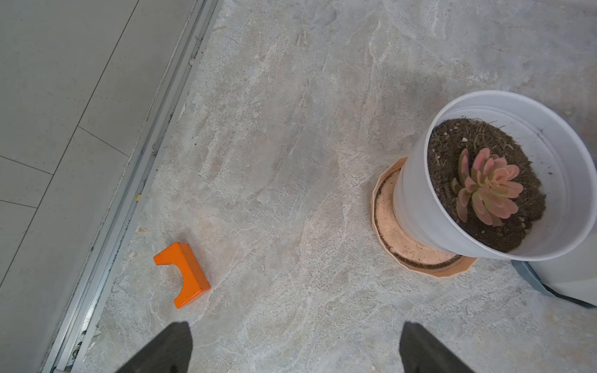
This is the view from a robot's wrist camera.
(1) Does the point at (446, 217) fall at a range of less than 240 mm from the camera? Return a boolean.
Solution: True
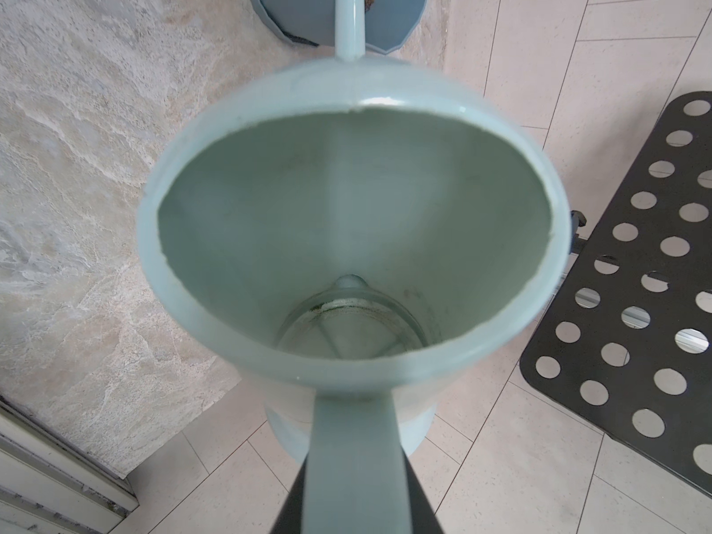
(2) Does the point at (520, 475) fall at a range of less than 230 mm from the camera? Return a boolean.
Solution: False
